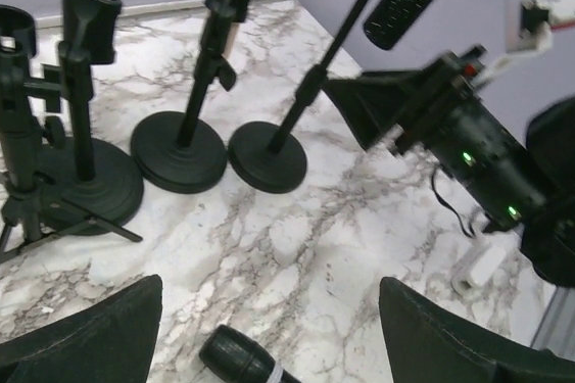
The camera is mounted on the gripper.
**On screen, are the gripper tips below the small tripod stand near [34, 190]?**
yes

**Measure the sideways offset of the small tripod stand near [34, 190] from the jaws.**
0.18 metres left

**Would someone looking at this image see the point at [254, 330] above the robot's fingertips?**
no

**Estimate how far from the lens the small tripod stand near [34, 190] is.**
0.29 metres

